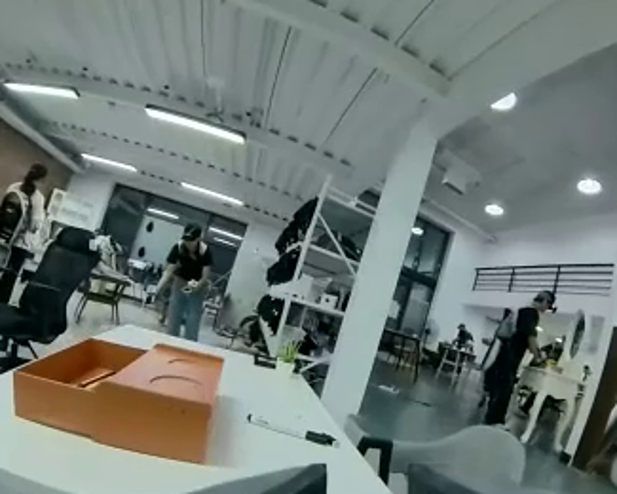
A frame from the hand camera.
> Locate any box and estimate the distance from the camera (m).
(122, 396), 0.29 meters
> What is the true 3D distance from the point at (395, 97) to the point at (137, 413)?
2.87 meters
